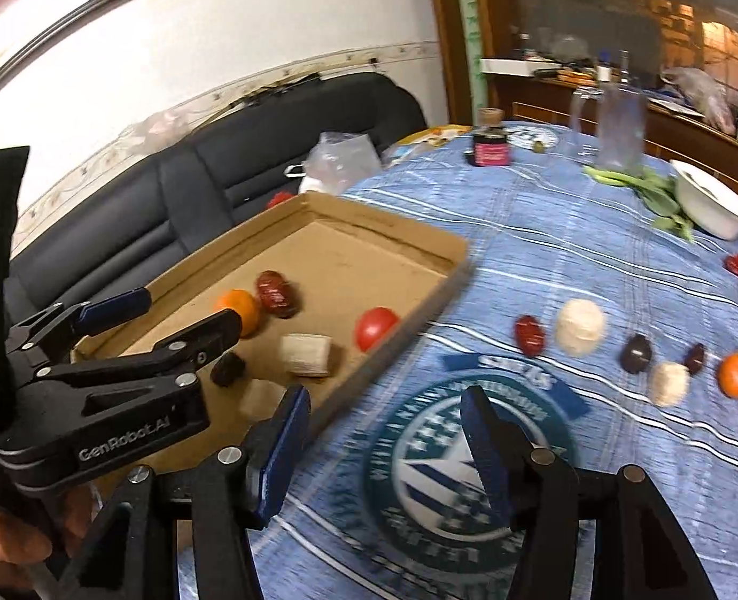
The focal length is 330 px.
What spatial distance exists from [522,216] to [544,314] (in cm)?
14.1

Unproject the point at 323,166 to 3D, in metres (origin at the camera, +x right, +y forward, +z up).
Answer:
(-0.112, 0.737, 0.319)

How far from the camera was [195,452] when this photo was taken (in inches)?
6.72

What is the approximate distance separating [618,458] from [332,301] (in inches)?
9.06

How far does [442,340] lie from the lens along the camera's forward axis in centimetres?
21.9

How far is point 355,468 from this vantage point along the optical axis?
16.1 cm

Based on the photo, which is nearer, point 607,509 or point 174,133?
point 607,509

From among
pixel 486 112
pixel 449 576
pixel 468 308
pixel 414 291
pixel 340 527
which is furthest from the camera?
pixel 486 112

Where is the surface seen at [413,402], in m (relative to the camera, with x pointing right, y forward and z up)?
(0.026, 0.185, -0.060)

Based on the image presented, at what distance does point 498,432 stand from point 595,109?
1.097m

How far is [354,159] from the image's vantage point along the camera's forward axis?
2.476ft

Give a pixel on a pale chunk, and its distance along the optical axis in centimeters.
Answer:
(580, 327), 17.1 centimeters

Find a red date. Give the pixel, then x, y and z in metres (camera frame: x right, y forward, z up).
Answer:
[529,335], at (0.101, 0.190, -0.022)

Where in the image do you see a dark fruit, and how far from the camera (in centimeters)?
(635, 354), 15.7 centimeters

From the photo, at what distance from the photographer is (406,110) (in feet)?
3.861

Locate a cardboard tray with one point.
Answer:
(389, 228)

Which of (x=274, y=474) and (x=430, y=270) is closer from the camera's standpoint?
(x=274, y=474)

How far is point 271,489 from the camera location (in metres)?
0.070

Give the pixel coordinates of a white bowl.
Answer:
[715, 204]

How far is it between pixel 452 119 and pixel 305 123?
0.734 metres

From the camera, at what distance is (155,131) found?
2.543 ft

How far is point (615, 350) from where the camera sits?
0.587ft
